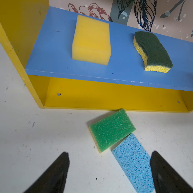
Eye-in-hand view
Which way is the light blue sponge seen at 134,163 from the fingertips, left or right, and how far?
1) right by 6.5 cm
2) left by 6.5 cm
1) right by 6.5 cm
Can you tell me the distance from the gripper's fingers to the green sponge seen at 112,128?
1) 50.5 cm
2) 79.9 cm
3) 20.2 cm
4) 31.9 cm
3) 20.2 cm
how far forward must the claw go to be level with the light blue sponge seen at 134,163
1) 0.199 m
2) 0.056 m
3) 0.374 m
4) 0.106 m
4) 0.106 m
